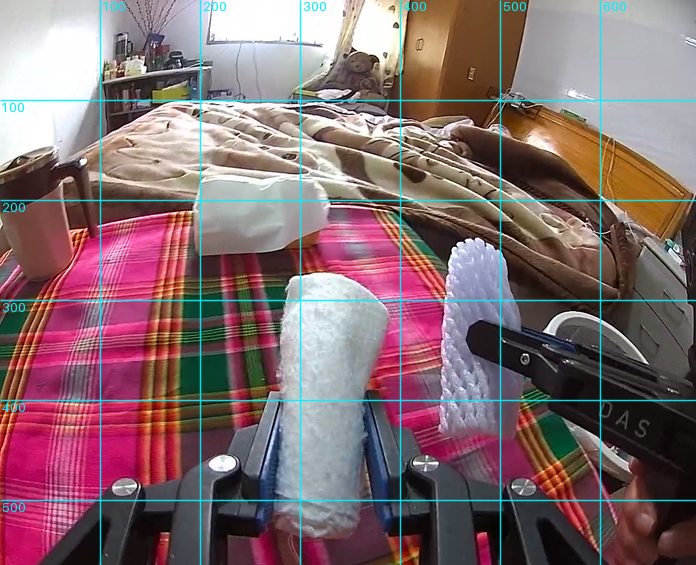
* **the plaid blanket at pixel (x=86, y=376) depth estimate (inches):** 7
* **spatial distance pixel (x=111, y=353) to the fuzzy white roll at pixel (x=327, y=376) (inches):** 8
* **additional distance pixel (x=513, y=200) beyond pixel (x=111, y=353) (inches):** 22
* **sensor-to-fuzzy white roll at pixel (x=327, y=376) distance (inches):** 4
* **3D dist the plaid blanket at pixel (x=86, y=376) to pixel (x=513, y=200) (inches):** 35
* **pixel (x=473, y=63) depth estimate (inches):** 66
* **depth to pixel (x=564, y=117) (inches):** 53
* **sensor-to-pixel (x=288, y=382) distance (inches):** 4
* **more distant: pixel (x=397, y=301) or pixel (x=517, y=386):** pixel (x=397, y=301)
